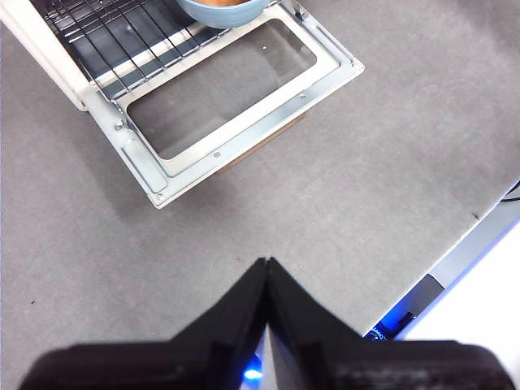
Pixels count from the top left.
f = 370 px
**How far left or right of the fingertips is the oven, in cm?**
Something like 10.8 cm to the left.

**How far left or right of the fingertips is the bowl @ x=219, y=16, in cm?**
Something like 4.8 cm to the left.

**If the hand keeps moving straight where it points, how far until the fingertips are level with the oven, in cm?**
About 38.9 cm along the axis.

**The bowl — how far ahead of the fingertips along the approach axis, in cm?**
I'd say 30.8 cm.

